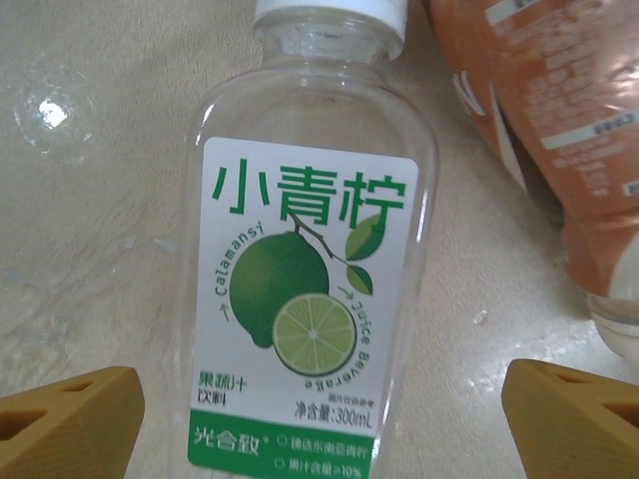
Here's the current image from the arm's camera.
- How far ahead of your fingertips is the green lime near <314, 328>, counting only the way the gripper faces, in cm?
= 1.1
